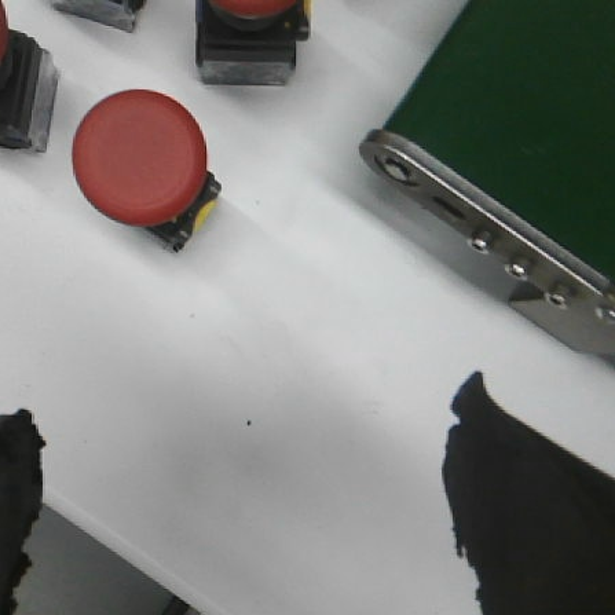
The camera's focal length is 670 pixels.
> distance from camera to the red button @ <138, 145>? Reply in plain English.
7 inches from the camera.
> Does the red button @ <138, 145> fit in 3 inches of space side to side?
Yes.
